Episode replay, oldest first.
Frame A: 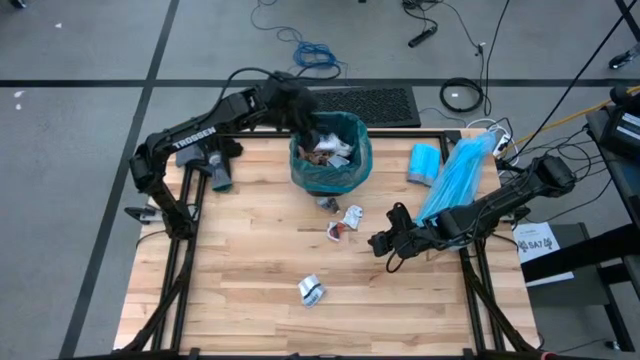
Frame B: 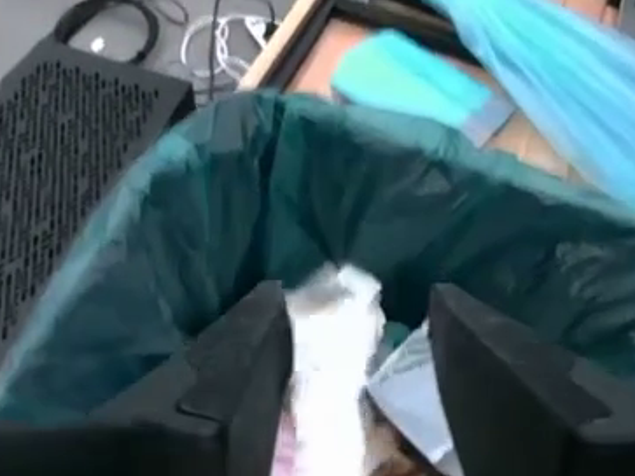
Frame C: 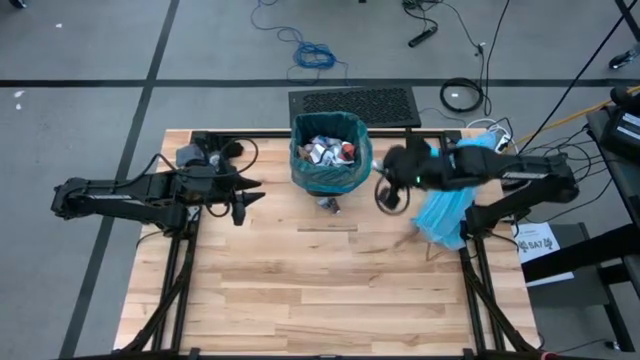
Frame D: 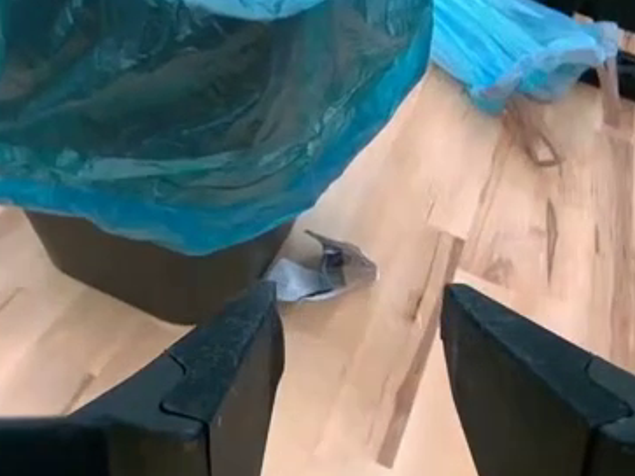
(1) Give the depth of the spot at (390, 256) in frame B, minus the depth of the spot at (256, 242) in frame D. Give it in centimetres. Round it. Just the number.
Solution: -8
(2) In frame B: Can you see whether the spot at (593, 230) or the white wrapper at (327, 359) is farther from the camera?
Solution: white wrapper at (327, 359)
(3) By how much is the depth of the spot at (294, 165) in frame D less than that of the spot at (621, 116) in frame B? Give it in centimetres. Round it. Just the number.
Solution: 24
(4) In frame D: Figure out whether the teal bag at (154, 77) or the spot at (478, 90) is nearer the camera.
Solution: teal bag at (154, 77)
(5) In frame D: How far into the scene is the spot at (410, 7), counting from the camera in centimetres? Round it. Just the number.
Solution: 25
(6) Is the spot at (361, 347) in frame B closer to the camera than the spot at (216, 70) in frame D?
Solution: nope
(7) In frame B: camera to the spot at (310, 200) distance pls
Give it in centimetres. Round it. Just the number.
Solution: 24
